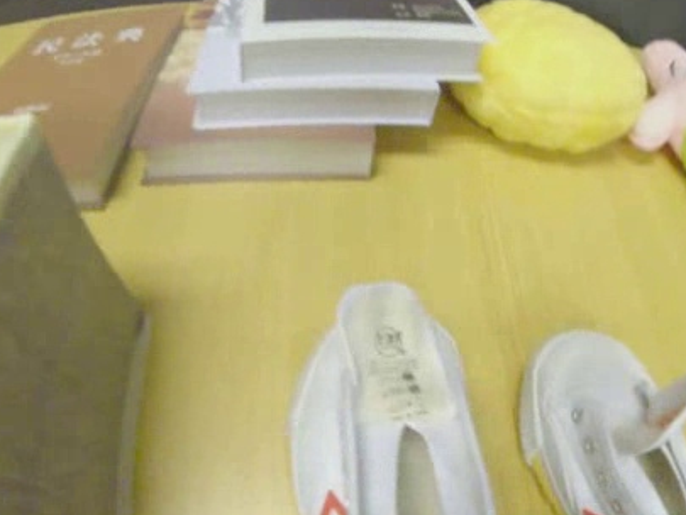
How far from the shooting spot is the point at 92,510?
213mm

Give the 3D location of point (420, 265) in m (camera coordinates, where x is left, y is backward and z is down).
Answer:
(-0.051, -0.366, 0.006)

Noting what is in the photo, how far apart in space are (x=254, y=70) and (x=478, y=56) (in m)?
0.15

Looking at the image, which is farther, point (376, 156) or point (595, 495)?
point (376, 156)

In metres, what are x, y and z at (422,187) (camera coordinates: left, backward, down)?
(-0.058, -0.411, -0.061)

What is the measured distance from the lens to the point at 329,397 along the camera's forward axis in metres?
0.23

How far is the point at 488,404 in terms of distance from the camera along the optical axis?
303 mm

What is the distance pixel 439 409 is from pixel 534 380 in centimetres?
7.5

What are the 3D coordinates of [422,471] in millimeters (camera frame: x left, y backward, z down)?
(-30, -213, 102)

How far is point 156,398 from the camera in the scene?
0.953 ft

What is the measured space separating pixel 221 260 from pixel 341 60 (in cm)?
16.5

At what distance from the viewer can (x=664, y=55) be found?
52.4cm

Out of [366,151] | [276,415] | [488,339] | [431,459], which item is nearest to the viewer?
[431,459]

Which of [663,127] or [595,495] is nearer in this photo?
[595,495]

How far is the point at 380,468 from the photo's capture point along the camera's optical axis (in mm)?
205

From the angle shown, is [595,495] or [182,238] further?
[182,238]

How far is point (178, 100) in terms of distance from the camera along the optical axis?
38.8 cm

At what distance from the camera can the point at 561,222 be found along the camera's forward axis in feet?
1.31

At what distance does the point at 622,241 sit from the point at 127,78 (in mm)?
426

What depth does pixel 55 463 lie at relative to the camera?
0.611ft

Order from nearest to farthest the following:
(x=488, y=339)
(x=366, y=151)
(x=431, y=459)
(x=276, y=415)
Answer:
(x=431, y=459) → (x=276, y=415) → (x=488, y=339) → (x=366, y=151)

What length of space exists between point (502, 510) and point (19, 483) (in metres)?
0.24

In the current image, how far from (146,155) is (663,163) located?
17.46 inches
